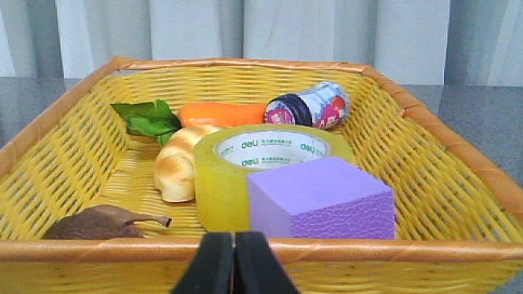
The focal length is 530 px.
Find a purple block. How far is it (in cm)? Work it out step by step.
Pixel: (323, 197)
Endpoints: (250, 197), (393, 197)
Size in the image = 393 − 250 = 143 px
Real size ≈ 7.7 cm
Distance from the camera = focal length × real size ÷ size in the image = 530 × 7.7 ÷ 143 = 28.5 cm
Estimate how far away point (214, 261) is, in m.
0.096
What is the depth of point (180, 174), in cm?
39.4
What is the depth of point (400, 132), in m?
0.428
